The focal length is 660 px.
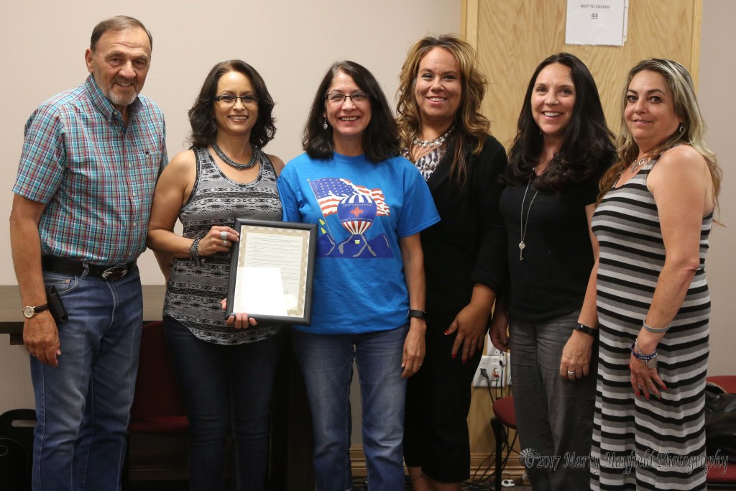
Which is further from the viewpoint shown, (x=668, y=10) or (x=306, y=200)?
(x=668, y=10)

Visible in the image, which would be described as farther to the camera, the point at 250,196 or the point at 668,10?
the point at 668,10

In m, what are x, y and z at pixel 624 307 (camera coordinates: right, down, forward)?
(0.75, 0.18, 1.91)

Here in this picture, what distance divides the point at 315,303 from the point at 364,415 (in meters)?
0.43

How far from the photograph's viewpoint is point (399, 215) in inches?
85.7

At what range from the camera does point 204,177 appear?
2.19 meters

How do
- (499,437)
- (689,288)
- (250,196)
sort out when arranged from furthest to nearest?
(499,437), (250,196), (689,288)

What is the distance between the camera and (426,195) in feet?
7.22

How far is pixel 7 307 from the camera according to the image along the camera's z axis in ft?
8.59

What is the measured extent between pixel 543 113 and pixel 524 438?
1.09m

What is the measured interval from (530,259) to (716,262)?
6.27 ft

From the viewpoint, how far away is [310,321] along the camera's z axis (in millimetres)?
2102

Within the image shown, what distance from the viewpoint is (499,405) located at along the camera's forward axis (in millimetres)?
2809

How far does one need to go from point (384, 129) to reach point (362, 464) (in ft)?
6.39

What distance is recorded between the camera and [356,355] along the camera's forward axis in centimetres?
222

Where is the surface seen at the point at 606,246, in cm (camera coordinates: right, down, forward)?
(70, 0, 192)

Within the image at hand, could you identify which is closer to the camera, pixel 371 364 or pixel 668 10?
pixel 371 364

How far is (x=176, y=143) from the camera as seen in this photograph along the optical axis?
329 centimetres

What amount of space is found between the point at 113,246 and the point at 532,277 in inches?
53.8

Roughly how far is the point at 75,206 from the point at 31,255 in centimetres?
20

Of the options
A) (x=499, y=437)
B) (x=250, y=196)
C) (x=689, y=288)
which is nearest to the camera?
(x=689, y=288)

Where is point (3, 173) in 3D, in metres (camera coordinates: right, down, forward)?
(-1.77, -0.35, 3.18)

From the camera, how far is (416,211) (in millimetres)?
2186
